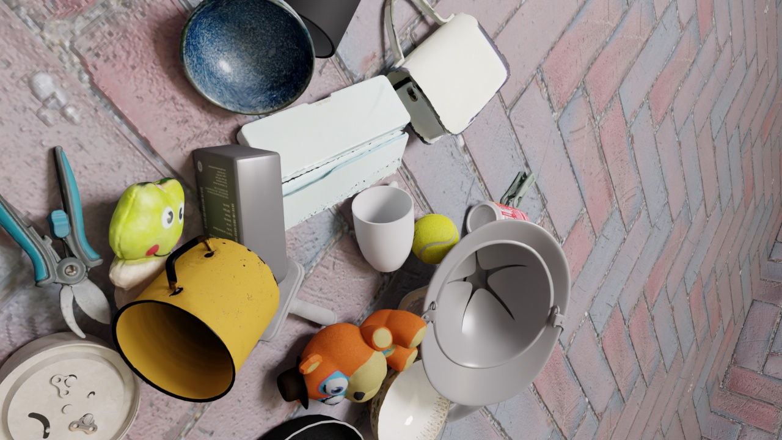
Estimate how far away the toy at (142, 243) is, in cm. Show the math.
Opposite edges: (133, 183), (133, 300)
True size: about 9.8 cm
Size in the image = 300 - 183 = 117 px
Focal length: about 560 px
Distance from the camera = focal length * true size / size in the image = 560 * 9.8 / 117 = 46.9 cm
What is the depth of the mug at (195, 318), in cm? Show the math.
Opposite edges: (258, 256), (143, 381)
True size: about 13.7 cm
Size in the image = sqrt((258 - 143)^2 + (381 - 256)^2) = 170 px
Distance from the camera = focal length * true size / size in the image = 560 * 13.7 / 170 = 45.1 cm
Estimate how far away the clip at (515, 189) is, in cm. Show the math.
Opposite edges: (528, 172), (507, 206)
True size: about 6.5 cm
Size in the image = sqrt((528 - 507)^2 + (206 - 172)^2) = 40 px
Distance from the camera = focal length * true size / size in the image = 560 * 6.5 / 40 = 91.0 cm
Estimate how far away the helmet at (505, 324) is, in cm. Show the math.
Opposite edges: (496, 220), (496, 403)
True size: about 23.8 cm
Size in the image = 403 - 220 = 183 px
Distance from the camera = focal length * true size / size in the image = 560 * 23.8 / 183 = 72.8 cm
